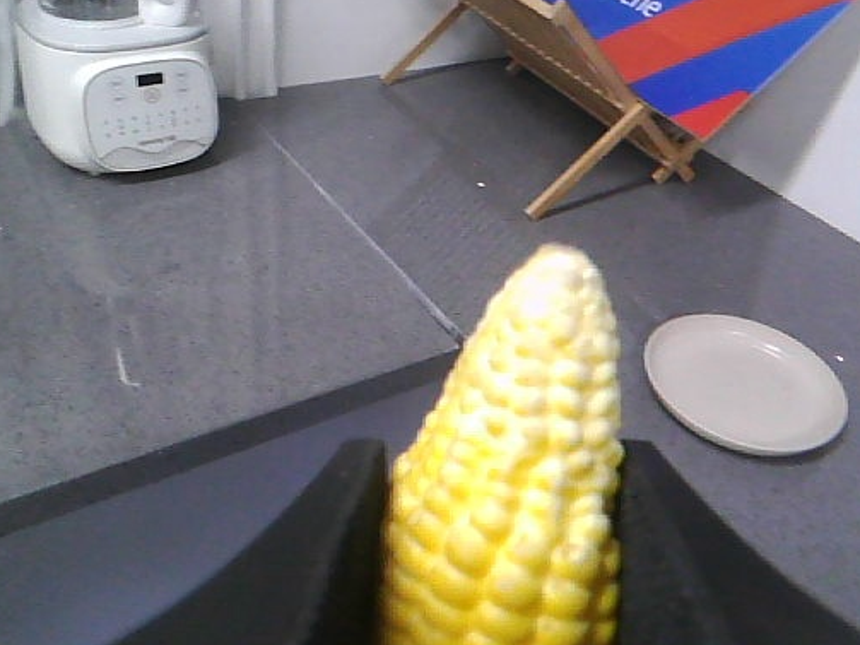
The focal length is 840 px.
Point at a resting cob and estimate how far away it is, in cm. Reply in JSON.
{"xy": [498, 596], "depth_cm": 9.8}
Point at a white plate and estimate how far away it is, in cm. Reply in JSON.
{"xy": [737, 382], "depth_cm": 86.4}
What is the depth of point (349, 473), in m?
0.106
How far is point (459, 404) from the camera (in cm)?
11.0
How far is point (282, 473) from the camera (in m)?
0.771
